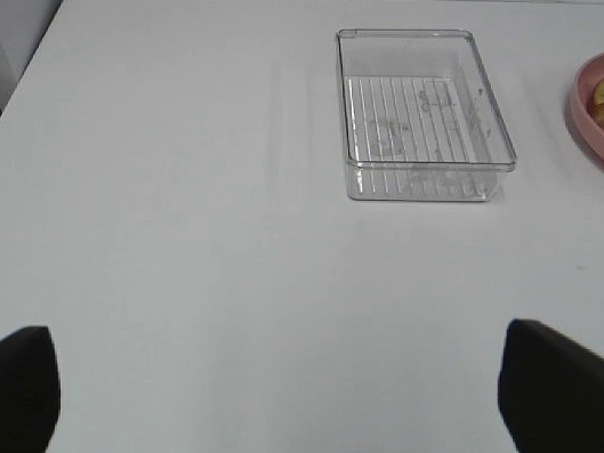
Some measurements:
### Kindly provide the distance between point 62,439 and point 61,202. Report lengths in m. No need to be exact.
Approx. 0.20 m.

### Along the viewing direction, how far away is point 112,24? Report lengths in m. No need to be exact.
Approx. 0.63 m.

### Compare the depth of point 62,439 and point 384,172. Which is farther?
Point 384,172.

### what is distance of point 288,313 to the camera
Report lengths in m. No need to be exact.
Approx. 0.41 m.

